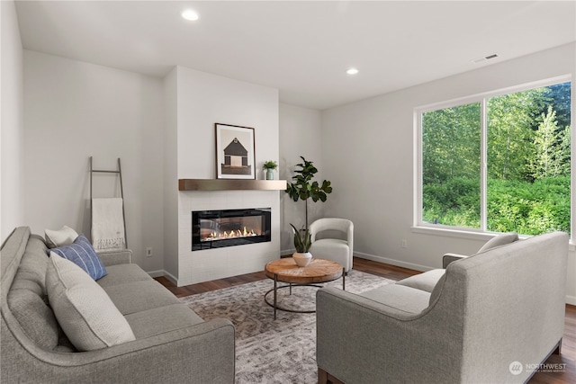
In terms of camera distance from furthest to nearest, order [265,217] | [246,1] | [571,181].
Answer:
[265,217]
[571,181]
[246,1]

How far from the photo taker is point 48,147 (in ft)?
11.4

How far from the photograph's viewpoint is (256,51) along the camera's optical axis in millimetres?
3373

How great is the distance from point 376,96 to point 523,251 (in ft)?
12.9

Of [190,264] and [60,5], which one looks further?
[190,264]

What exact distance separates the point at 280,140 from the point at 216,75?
1711 mm

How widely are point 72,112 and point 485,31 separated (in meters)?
4.47

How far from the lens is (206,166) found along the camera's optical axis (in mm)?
4012

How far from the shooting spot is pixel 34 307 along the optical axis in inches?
43.8

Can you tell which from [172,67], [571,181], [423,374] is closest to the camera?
[423,374]

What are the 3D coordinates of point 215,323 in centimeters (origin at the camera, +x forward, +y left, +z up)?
(140, 33, -59)

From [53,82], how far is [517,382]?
484 cm

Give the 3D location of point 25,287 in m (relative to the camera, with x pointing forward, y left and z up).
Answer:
(1.22, 1.03, -0.38)

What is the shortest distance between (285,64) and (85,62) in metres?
2.38

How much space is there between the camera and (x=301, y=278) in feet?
8.75

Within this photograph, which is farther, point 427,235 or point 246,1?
point 427,235

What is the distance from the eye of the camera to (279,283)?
387 cm

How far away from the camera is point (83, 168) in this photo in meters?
3.69

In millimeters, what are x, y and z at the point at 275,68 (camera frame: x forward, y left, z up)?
(3881, 152, 1540)

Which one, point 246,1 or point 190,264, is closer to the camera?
point 246,1

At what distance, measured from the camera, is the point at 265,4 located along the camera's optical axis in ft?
8.20

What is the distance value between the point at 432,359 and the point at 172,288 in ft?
10.4

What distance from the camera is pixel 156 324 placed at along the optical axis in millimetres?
1668
